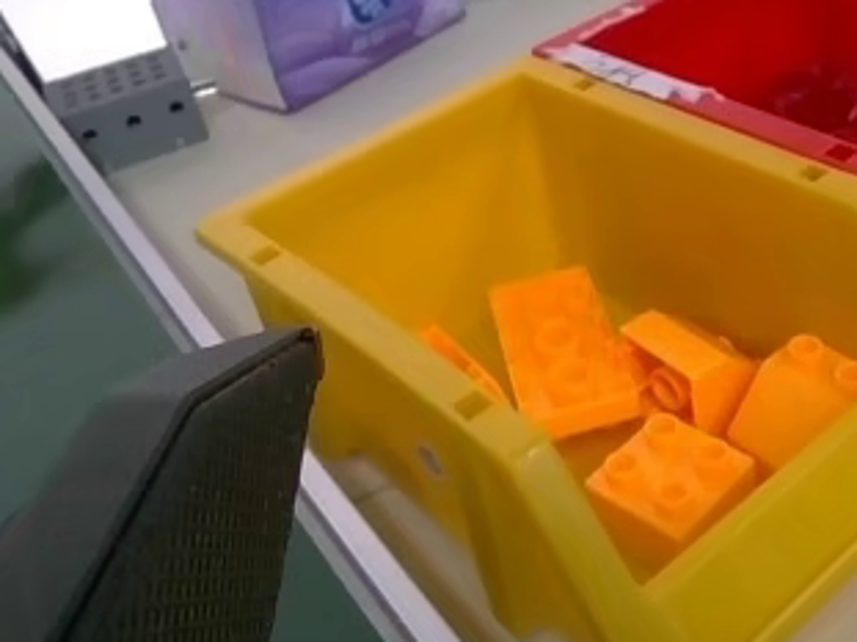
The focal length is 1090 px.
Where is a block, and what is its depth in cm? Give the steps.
Location: (803, 387)
Opposite edges: (736, 447), (841, 354)
Span in pixels = sqrt((841 - 736)**2 + (447 - 354)**2) = 140 px
True span ~ 3.7 cm
Distance from the camera = focal length * true span / span in pixels = 1090 * 3.7 / 140 = 28.8 cm
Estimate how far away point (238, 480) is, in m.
0.083
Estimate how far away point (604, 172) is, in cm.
33.5
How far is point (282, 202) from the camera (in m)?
0.307
